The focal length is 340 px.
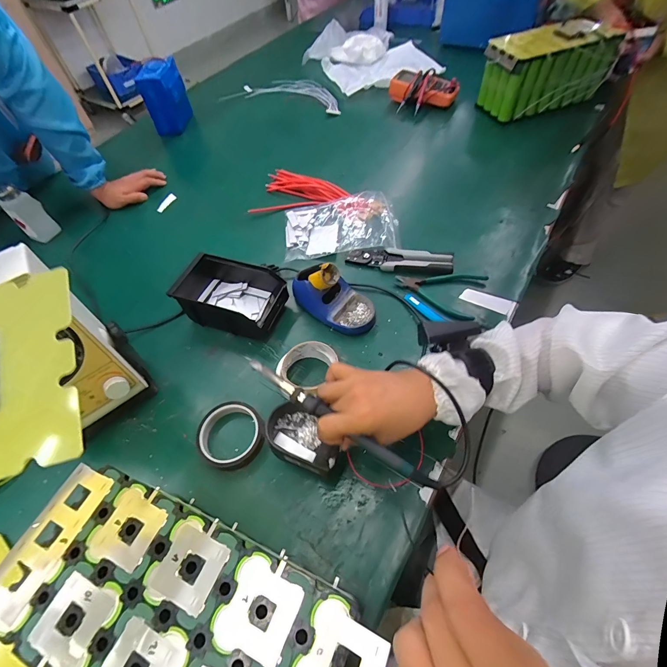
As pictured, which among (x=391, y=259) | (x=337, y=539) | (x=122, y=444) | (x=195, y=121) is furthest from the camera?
(x=195, y=121)

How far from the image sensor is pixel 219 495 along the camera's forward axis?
1.442ft

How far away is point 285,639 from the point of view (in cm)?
24.8

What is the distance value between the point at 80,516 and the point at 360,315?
434 mm

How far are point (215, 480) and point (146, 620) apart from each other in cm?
19.2

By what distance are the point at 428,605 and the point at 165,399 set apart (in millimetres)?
465

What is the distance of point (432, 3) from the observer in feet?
3.741

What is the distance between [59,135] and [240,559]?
85.5 centimetres

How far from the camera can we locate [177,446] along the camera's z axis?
485 mm

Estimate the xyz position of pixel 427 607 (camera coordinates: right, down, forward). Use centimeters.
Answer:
(5.1, 15.1, 18.9)

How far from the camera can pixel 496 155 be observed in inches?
34.55

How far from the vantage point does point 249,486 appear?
444 mm

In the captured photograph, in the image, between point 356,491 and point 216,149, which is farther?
point 216,149

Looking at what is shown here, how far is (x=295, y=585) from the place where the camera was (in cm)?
26.6

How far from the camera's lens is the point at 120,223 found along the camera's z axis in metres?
0.781

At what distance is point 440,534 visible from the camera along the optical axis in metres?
0.503

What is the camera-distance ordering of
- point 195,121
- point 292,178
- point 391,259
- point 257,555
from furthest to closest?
point 195,121
point 292,178
point 391,259
point 257,555

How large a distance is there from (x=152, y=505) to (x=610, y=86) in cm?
148.3

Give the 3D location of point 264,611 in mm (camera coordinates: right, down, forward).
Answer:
(-53, 213, 259)

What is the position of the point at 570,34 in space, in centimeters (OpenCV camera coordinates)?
(57.3, -72.4, 86.7)

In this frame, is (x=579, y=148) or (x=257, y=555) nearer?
(x=257, y=555)

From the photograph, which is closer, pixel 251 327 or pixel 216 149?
pixel 251 327

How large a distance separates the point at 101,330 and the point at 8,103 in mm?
543
